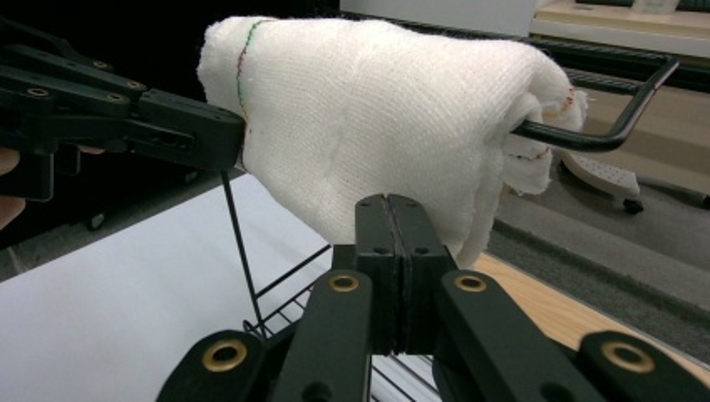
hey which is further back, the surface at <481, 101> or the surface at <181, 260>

The surface at <181, 260>.

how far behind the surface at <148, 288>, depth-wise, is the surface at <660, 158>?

About 69.1 centimetres.

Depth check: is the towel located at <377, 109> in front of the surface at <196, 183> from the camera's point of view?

Yes.

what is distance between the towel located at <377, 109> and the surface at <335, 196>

About 3.8 centimetres.

